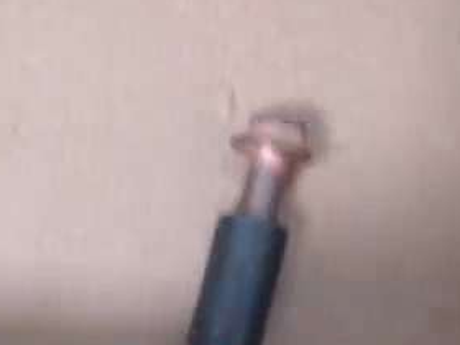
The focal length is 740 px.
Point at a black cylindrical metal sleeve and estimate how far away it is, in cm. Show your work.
Position in the image: (227, 327)
Endpoints: (204, 277), (272, 296)
Size in pixels = sqrt((272 - 204)^2 + (296 - 277)^2) = 71 px
Physical size: about 1.8 cm
Distance = focal length * physical size / size in pixels = 740 * 1.8 / 71 = 18.8 cm
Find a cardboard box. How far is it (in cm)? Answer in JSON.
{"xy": [4, 61], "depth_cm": 19.7}
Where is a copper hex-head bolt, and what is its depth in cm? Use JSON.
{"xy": [275, 147], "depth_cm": 18.6}
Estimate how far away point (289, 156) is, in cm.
18.7
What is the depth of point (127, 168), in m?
0.194
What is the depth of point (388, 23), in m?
0.200
